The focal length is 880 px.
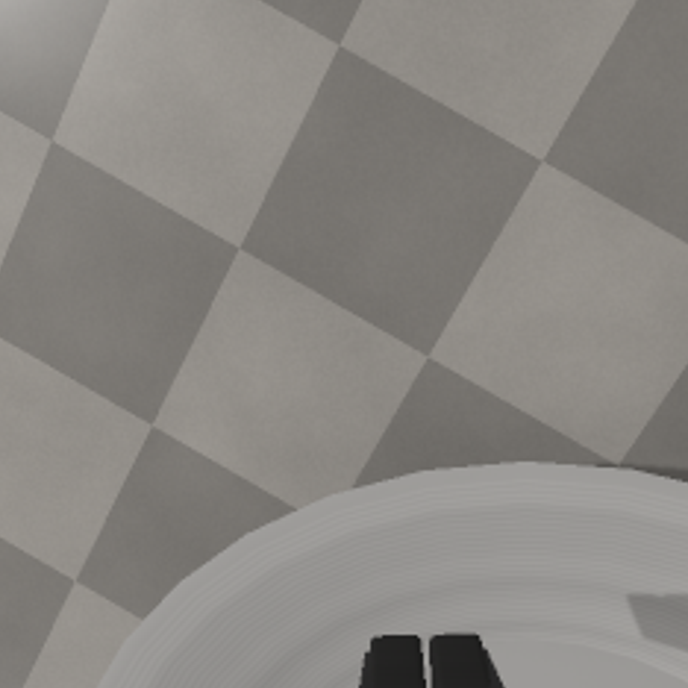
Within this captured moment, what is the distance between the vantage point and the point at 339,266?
6.52 inches

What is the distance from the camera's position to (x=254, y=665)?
17.4 cm

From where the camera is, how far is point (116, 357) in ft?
0.59

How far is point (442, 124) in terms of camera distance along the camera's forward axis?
156 millimetres

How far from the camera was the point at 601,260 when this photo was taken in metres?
0.16

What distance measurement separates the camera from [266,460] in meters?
0.18

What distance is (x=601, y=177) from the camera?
0.15 meters
